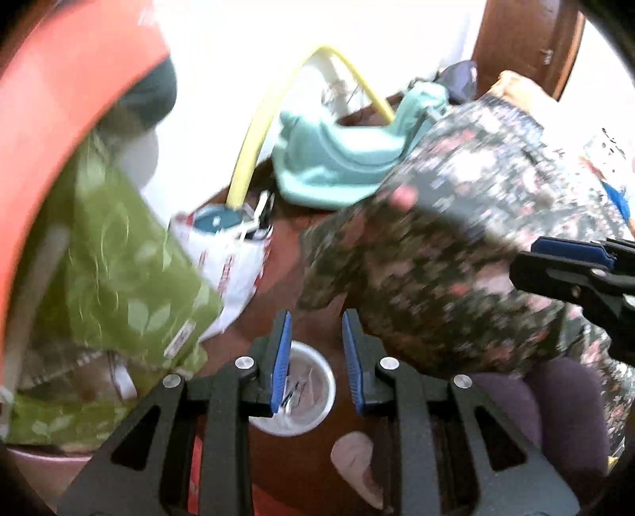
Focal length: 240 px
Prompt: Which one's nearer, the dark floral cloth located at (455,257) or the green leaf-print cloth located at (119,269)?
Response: The green leaf-print cloth

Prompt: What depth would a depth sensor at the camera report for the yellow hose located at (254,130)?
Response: 688 mm

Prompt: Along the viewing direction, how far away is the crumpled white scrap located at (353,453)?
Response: 416 mm

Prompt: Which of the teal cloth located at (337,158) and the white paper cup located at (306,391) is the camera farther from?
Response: The teal cloth

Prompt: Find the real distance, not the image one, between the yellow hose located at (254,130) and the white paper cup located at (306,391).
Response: 773 mm

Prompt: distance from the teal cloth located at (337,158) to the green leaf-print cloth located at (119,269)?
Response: 662 mm

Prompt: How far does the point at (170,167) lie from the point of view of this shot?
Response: 567 mm

